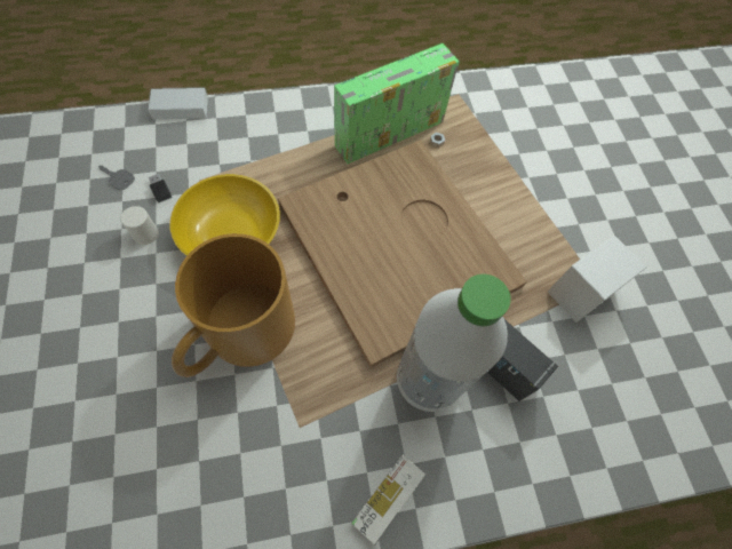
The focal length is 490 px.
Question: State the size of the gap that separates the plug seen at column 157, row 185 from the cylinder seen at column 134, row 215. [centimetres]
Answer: 2.8

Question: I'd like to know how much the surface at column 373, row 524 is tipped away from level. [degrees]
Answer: 0

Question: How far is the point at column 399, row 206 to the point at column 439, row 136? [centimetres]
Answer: 12.3

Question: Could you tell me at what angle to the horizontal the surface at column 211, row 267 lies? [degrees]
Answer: 90

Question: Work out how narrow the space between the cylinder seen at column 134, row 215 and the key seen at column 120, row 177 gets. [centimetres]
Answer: 5.6

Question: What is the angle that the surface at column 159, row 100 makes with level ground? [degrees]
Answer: 0

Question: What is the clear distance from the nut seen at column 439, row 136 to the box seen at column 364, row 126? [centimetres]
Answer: 1.5

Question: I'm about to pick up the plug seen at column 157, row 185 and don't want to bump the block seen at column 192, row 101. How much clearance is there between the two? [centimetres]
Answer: 8.8

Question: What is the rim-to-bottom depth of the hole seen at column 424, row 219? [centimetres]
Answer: 0.4

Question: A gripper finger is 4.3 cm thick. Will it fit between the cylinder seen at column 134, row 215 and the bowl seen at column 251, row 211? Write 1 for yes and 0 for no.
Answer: 0

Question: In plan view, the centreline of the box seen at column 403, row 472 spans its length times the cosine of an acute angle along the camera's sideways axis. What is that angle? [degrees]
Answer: 50

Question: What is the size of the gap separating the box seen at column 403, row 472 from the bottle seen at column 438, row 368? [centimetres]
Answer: 4.6

